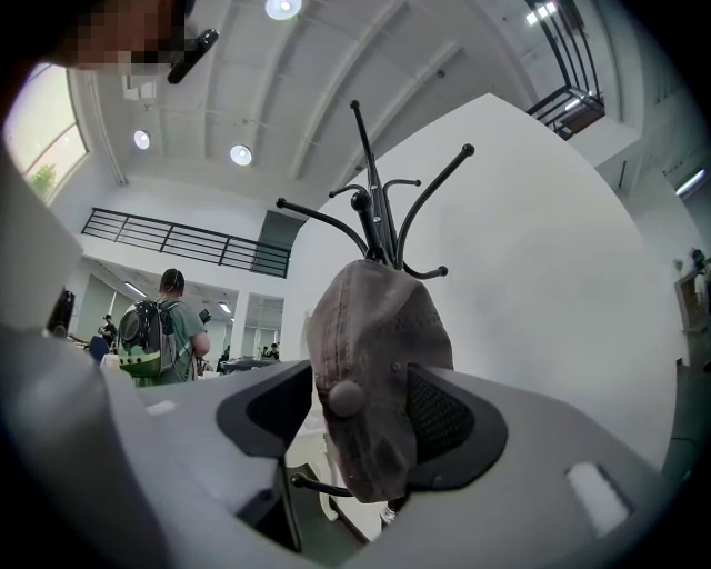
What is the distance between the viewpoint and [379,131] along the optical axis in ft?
11.181

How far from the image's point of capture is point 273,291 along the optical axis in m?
3.680

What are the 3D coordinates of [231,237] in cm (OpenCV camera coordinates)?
(-315.2, -113.1, 357.0)

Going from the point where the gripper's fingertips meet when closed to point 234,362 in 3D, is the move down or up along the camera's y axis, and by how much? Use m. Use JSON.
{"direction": "down", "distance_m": 0.848}

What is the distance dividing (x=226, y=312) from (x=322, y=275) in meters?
4.950

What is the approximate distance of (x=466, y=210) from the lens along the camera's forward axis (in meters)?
0.423

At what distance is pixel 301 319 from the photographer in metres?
1.761

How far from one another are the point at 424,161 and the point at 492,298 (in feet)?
2.064

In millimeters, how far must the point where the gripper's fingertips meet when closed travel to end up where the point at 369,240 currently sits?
137

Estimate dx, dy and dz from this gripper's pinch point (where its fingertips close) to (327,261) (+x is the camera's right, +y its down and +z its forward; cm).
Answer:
(-25.3, -23.2, 133.5)

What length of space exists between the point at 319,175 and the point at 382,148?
2.149 meters

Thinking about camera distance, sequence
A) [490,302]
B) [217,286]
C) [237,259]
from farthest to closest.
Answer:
[237,259] → [217,286] → [490,302]

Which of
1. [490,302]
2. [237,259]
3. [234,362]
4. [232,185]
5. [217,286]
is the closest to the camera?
[490,302]

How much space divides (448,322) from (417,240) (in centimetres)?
30.8

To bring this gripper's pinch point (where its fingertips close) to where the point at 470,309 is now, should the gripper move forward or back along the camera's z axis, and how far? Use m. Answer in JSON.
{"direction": "forward", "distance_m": 0.262}

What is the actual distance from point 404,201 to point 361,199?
24.68 inches

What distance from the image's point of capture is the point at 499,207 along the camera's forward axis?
1.103 feet

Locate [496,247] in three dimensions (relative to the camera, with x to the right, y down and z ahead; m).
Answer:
(0.341, -0.086, 0.338)

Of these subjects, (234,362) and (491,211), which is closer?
(491,211)

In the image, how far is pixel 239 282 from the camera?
3.355 metres

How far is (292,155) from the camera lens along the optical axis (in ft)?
13.381

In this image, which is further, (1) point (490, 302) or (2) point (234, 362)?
(2) point (234, 362)

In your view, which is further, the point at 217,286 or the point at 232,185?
the point at 232,185

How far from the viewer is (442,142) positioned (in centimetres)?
53.2

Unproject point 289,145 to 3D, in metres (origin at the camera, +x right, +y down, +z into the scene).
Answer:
(-1.906, -3.873, 3.759)

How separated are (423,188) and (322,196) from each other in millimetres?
5831

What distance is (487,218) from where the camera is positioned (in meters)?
0.365
